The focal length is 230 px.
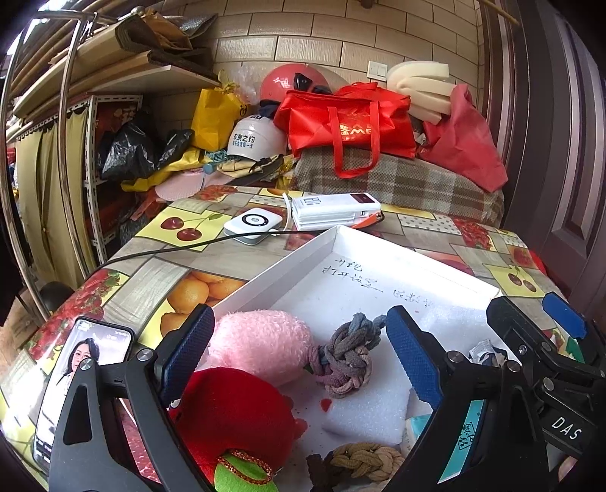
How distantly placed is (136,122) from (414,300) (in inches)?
38.96

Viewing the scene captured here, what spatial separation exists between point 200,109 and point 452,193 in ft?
2.71

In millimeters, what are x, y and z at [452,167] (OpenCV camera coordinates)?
(472, -250, 581)

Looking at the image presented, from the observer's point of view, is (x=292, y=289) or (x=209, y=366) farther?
(x=292, y=289)

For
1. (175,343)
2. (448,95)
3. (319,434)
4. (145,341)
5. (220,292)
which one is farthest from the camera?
(448,95)

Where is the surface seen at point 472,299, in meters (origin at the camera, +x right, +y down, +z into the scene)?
(0.206, 0.061, 0.219)

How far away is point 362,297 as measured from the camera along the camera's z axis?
0.24 meters

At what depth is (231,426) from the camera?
0.238ft

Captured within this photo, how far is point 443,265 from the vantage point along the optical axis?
0.819 ft

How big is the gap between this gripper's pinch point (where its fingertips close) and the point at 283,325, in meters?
0.02

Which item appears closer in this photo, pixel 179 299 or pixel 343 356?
pixel 343 356

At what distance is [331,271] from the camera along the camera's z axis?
279mm

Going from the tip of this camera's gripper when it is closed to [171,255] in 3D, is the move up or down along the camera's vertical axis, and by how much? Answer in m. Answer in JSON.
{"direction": "up", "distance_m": 0.026}

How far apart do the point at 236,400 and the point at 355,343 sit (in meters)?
0.07

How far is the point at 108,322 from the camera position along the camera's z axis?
0.504 feet

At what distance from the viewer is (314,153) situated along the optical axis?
0.62 m

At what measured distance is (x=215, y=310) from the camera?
15.3 cm

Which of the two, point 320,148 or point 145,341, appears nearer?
point 145,341

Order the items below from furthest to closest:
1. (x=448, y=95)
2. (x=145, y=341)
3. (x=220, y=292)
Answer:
1. (x=448, y=95)
2. (x=220, y=292)
3. (x=145, y=341)

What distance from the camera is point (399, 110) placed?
1.741ft

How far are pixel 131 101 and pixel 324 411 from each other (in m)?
1.12

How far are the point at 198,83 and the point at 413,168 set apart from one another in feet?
2.67

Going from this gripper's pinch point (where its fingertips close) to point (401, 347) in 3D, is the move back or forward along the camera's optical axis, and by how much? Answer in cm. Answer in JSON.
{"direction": "back", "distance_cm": 4.1}

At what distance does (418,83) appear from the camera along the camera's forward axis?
52.8 cm

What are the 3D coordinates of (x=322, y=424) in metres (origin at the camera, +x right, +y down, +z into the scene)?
(0.014, 0.113, 0.119)

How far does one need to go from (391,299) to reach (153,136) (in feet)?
2.99

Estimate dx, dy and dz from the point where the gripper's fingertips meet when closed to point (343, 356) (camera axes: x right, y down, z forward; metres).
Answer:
(0.025, 0.027, -0.008)
